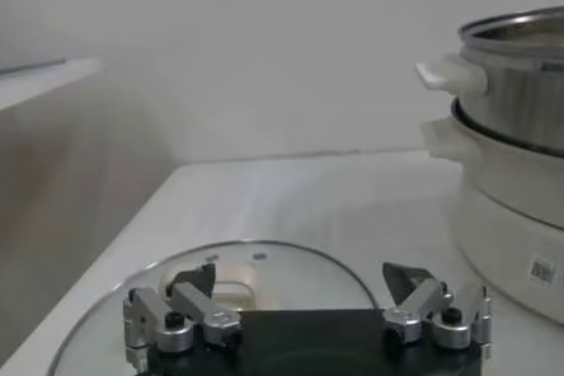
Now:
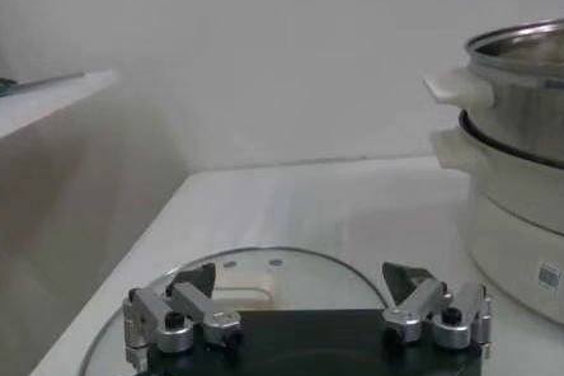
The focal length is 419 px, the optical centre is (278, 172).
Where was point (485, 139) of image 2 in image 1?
[478, 127]
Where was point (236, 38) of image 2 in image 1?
[225, 27]
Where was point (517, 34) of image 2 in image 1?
[513, 22]
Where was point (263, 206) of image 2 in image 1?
[250, 199]
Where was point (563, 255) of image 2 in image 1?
[557, 249]
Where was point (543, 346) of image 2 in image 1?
[535, 344]
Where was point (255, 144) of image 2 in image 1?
[244, 136]
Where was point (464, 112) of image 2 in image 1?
[456, 100]
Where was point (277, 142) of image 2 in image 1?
[266, 135]
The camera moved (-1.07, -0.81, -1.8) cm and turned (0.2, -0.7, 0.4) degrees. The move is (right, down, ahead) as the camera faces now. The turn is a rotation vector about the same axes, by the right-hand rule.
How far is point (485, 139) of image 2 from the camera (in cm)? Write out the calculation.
Match in image 1: (478, 127)
Lens distortion: small
Corrected for the turn = (478, 127) rotated by (-0.2, 0.7, -0.4) degrees = (484, 127)
Disparity in y = 127 − 139 = -12 px
Pixels from centre = 127 − 172 = -45 px
Depth = (focal length × move down − pixels from centre × move ahead) / disparity = (419 × (-0.81) − (-45) × (-1.8)) / (-12) = (-339.39 − 81) / (-12) = -420.39 / (-12) = 35.0 cm
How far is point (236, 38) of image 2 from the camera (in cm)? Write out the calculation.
Match in image 1: (225, 27)
Lens distortion: small
Corrected for the turn = (225, 27) rotated by (-0.2, 0.7, -0.4) degrees = (229, 29)
Disparity in y = 29 − 38 = -9 px, too small to triangulate
Depth ≈ 68.3 cm
